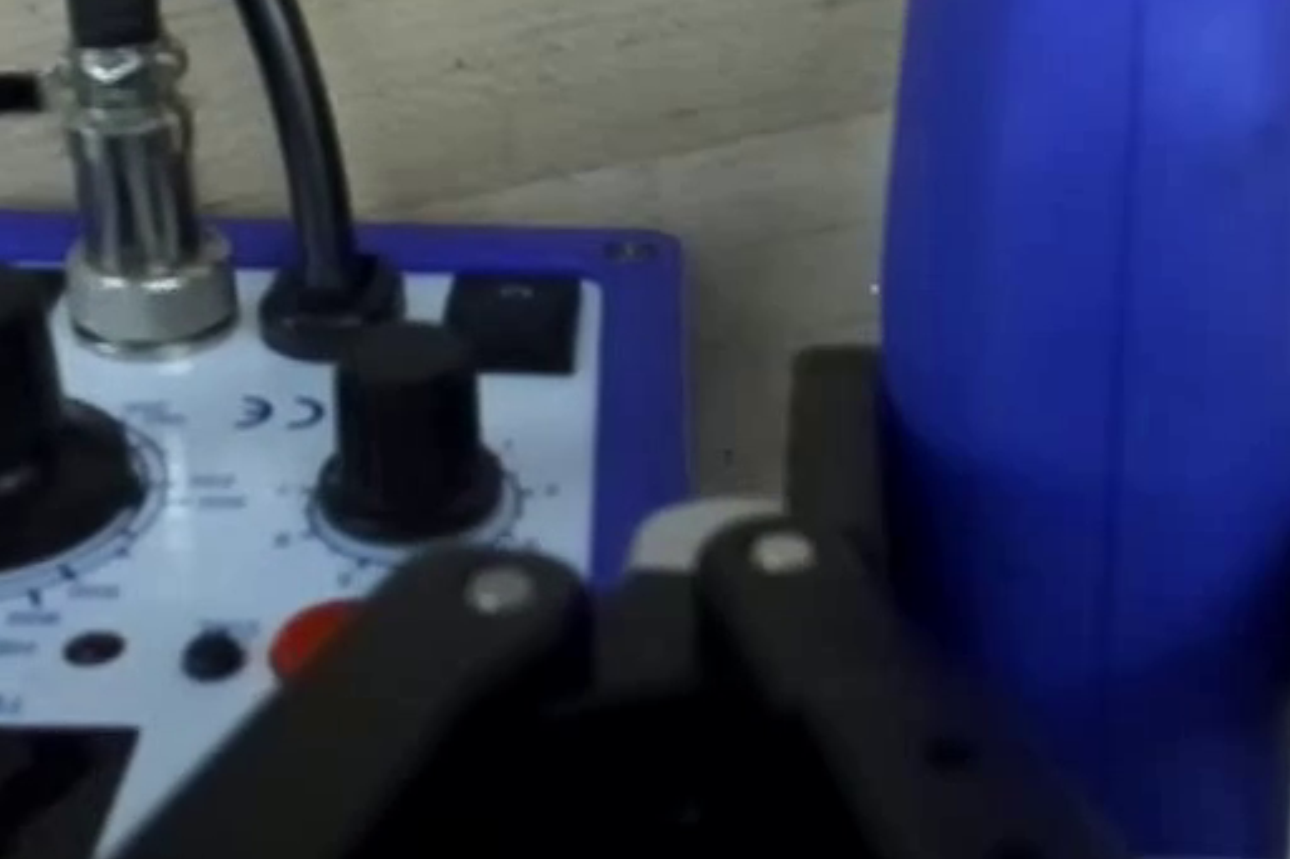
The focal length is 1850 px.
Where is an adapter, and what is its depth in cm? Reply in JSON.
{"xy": [137, 210], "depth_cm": 19.2}
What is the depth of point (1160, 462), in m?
0.140
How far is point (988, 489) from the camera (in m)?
0.143
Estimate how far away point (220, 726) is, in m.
0.151
